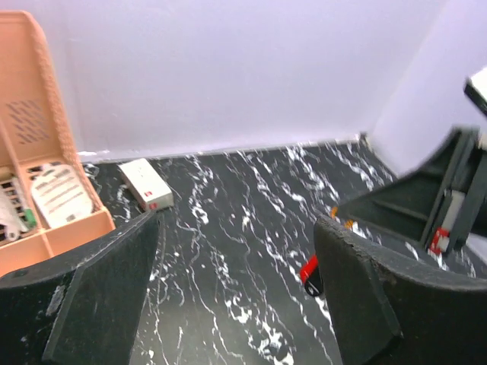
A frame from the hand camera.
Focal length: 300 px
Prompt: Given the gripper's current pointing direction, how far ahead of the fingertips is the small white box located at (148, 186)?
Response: ~26.7 centimeters

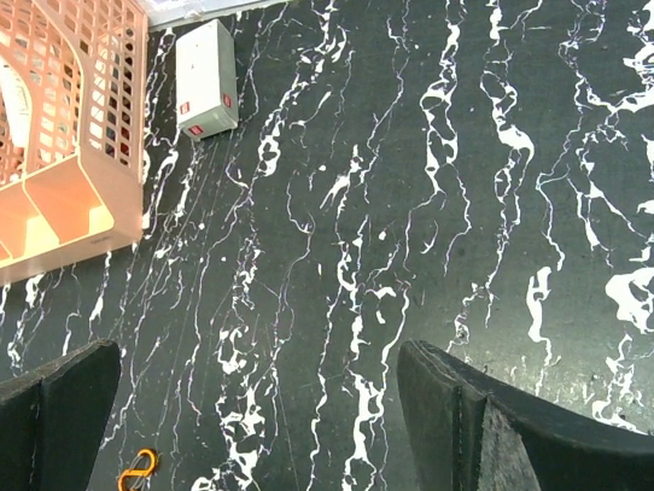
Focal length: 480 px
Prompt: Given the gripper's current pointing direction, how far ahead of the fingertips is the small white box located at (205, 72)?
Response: ~39.7 centimeters

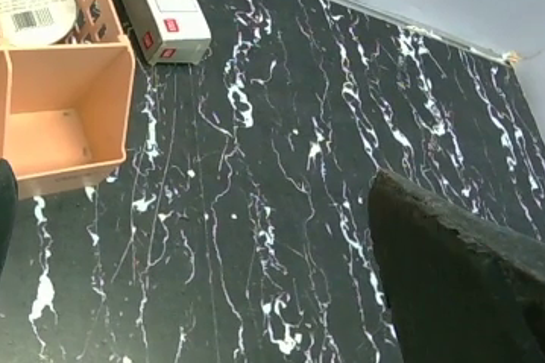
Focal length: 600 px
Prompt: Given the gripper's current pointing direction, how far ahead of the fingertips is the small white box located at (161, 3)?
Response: ~30.3 centimeters

